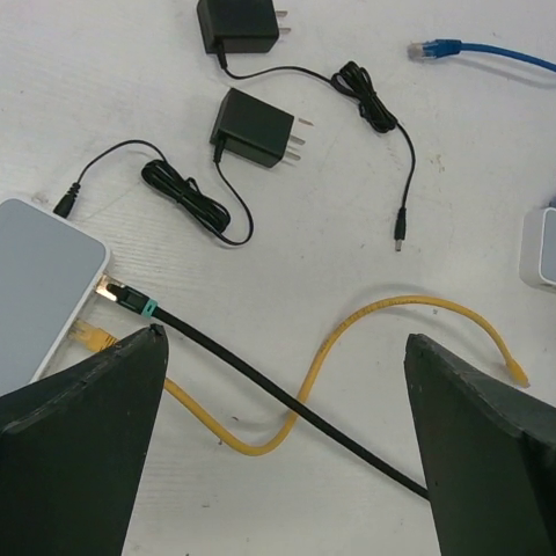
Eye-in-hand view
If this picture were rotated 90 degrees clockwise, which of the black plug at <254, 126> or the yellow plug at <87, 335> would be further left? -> the yellow plug
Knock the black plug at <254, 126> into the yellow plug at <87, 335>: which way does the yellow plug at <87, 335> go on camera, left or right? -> left
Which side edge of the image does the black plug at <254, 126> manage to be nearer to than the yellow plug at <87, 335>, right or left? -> right
